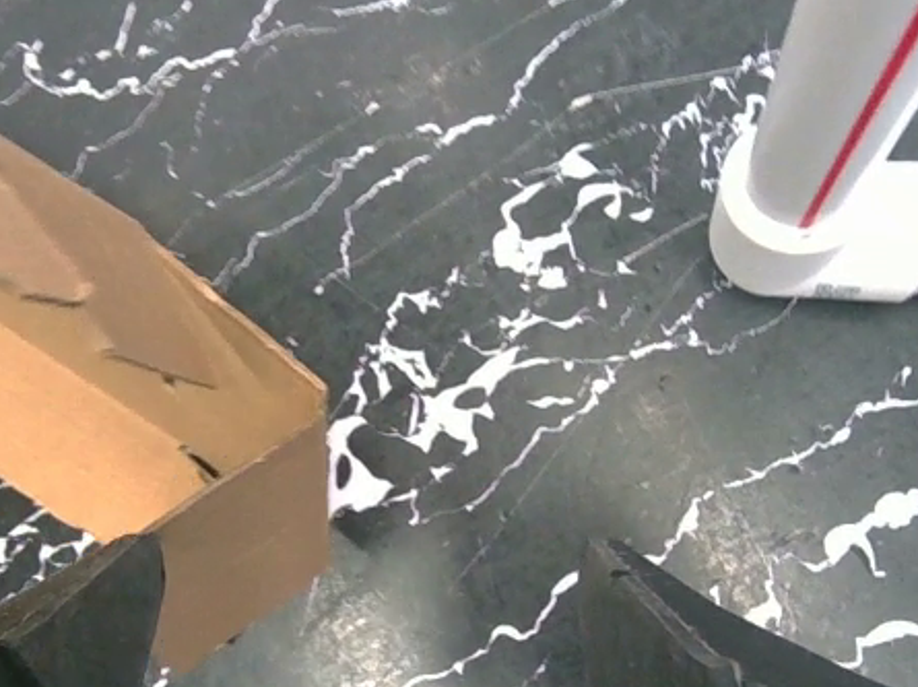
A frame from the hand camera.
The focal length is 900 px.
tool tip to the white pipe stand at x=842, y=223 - 12.9cm
